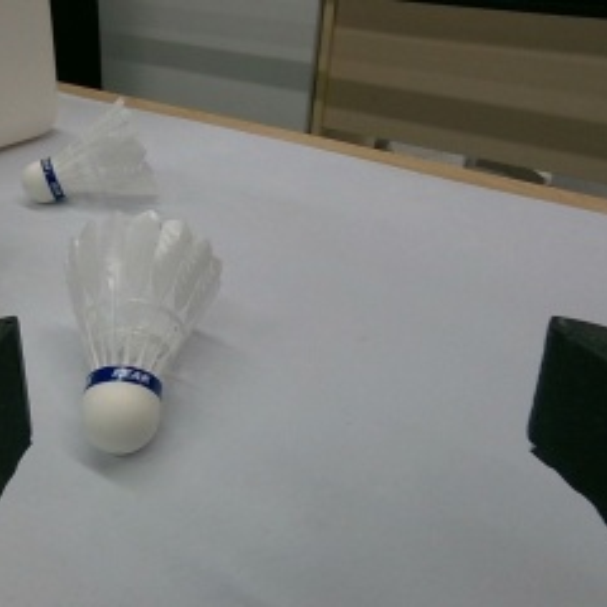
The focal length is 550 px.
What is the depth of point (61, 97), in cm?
56.0
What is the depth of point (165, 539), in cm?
15.6
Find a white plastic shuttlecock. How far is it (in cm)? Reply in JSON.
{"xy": [142, 266], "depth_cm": 19.5}
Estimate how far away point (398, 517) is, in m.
0.16
